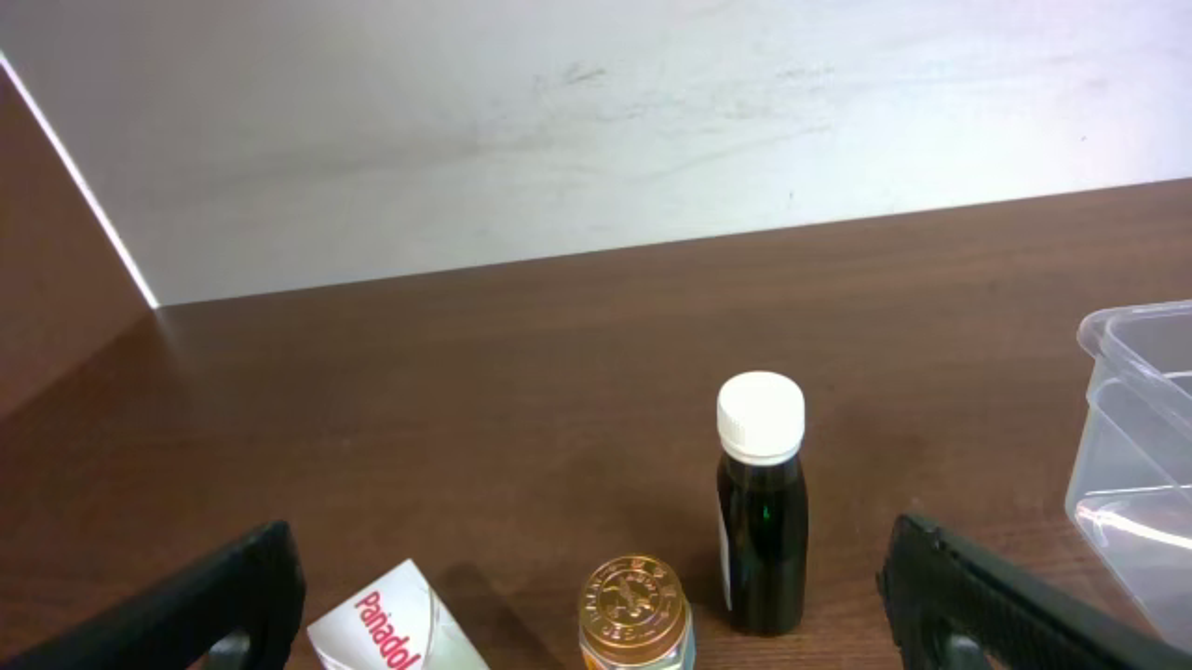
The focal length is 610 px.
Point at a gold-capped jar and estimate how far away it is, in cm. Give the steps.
Location: (634, 611)
Opposite edges: (580, 612), (690, 612)
Apparent size = 690 - 580 = 110 px
Actual size ~ 3.9 cm
Distance = focal length * actual size / apparent size = 610 * 3.9 / 110 = 21.6 cm
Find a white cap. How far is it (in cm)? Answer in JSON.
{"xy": [760, 415], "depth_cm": 20.6}
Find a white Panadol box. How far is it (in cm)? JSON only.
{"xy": [390, 624], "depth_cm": 24.9}
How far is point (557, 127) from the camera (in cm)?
56.0
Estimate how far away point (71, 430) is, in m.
0.474
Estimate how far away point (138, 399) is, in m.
0.502
